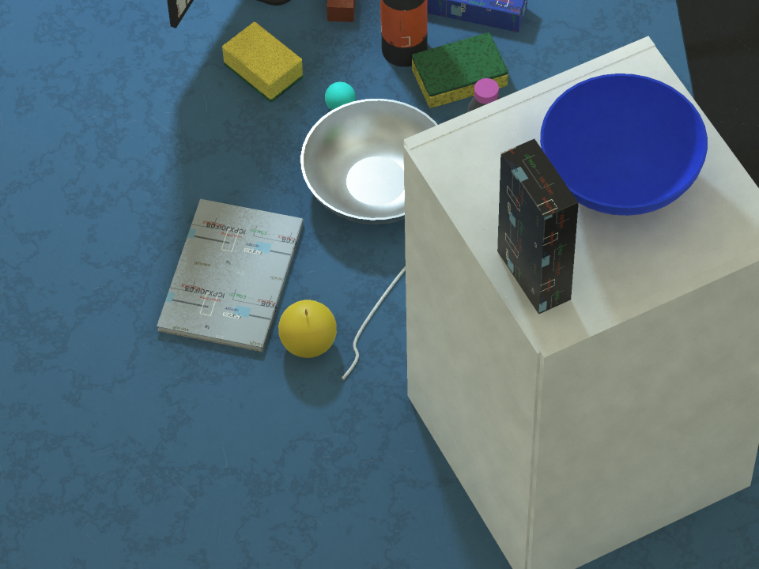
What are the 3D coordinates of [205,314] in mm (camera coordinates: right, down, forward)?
(-213, 37, 3281)

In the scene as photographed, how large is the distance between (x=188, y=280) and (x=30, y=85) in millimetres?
384

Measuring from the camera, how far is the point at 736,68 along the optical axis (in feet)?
15.064

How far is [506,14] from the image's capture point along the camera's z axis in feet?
11.501

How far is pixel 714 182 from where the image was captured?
9.094 ft

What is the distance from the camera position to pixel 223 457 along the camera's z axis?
3184mm

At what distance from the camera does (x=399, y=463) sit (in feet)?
10.418

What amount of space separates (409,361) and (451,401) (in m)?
0.118

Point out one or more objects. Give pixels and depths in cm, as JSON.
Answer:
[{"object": "ball", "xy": [339, 95], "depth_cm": 343.1}, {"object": "bowl", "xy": [362, 159], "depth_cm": 341.6}]

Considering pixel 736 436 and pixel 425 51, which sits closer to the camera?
pixel 736 436

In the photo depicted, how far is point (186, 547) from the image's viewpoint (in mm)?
3119

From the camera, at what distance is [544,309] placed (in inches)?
105.65

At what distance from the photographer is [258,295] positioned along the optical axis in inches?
129.76

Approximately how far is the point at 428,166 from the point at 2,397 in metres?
0.721

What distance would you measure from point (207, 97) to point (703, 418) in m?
0.878

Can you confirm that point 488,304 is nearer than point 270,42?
Yes

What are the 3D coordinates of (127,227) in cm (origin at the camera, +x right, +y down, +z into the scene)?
(-31.6, -7.2, 336.9)

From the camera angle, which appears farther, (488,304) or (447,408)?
(447,408)
